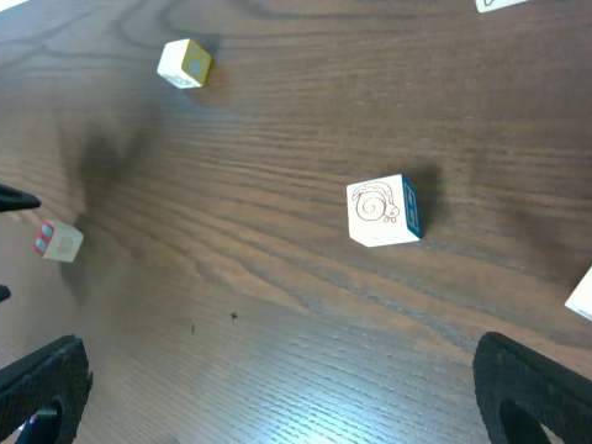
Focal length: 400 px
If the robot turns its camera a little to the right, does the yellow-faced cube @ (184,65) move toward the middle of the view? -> no
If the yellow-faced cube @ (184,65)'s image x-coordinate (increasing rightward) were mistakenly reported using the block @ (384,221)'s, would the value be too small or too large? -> too large
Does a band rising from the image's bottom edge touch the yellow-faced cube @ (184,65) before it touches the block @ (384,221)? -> no
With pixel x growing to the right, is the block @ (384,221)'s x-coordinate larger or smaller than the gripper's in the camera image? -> larger
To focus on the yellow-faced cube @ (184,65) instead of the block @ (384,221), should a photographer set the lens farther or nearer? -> farther
